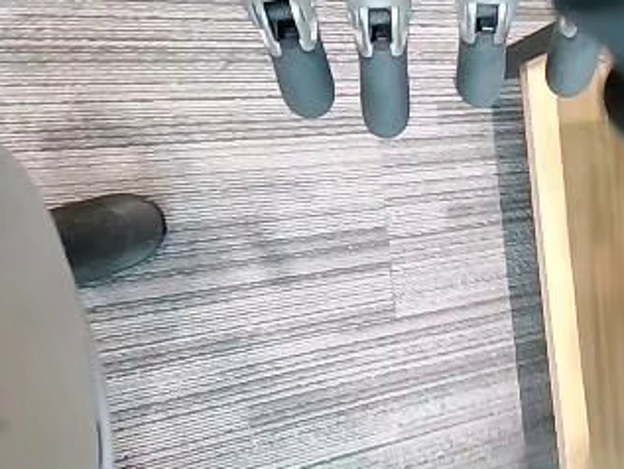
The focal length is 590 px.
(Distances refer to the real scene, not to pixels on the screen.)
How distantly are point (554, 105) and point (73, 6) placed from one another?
1.402 ft

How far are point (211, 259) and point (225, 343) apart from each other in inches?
3.11

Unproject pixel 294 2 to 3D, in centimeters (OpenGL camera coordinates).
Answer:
(-0.3, 4.7, -12.2)

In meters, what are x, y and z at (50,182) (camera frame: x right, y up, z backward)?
(-0.209, 0.044, -0.525)

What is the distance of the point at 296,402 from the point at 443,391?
160mm

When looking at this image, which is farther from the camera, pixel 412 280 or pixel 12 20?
pixel 412 280

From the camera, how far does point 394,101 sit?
0.160m

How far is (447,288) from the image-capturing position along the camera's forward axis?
62.3 centimetres

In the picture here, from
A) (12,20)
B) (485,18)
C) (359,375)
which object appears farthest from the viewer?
(359,375)

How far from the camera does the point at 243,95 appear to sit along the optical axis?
1.834 feet

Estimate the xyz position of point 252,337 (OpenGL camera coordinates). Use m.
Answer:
(-0.052, -0.095, -0.574)

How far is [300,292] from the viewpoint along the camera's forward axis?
1.914ft

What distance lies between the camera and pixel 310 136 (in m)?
0.577

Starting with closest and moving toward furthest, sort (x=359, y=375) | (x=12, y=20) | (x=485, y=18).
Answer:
(x=485, y=18) → (x=12, y=20) → (x=359, y=375)

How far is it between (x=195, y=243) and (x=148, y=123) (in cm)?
11.2

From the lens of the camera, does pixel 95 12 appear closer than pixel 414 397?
Yes

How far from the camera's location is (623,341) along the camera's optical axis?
560 millimetres

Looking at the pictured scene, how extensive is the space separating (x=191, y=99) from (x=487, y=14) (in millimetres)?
439

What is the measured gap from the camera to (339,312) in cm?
59.5

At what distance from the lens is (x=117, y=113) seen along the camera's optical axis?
53.4 cm

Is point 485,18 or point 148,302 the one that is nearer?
point 485,18

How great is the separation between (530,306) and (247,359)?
0.317 m

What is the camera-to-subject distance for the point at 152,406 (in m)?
0.555
